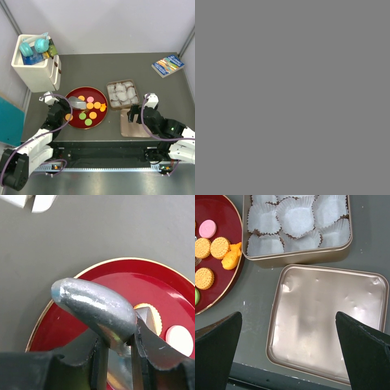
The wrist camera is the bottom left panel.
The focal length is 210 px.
Camera distance of the metal utensil located at (96, 306)? (in inches) No need to be exact.
approximately 3 in
From where this photo was taken, how far away is the spot at (23, 246)? (in inches) No need to be exact.
approximately 10 in
5 in: is the spot at (0, 201) farther than that from the camera?
yes
Need depth of the spot at (161, 276) from the camera. (in inches) No need to be exact.
approximately 12 in
Where along the depth axis is the spot at (4, 217), counting from the camera? (in inches) No need to be exact.
approximately 10 in
